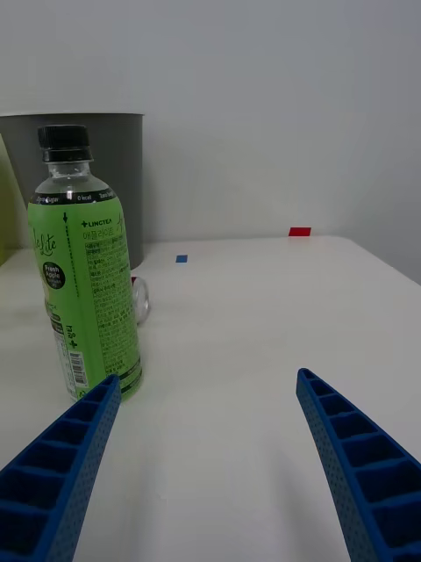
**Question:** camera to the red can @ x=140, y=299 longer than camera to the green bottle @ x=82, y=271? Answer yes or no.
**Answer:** Yes.

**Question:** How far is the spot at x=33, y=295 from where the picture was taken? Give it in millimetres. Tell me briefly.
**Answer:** The distance between the lens and the spot at x=33, y=295 is 473 mm.

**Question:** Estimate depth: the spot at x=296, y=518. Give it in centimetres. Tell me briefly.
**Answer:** The spot at x=296, y=518 has a depth from the camera of 19.5 cm.

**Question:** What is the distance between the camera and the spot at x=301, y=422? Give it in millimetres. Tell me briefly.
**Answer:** In this image, the depth of the spot at x=301, y=422 is roughly 260 mm.

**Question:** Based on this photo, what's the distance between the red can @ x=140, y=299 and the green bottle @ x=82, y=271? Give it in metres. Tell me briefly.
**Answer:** Between the red can @ x=140, y=299 and the green bottle @ x=82, y=271, the distance is 0.163 m.

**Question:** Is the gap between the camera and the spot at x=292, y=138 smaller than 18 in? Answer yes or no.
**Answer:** No.

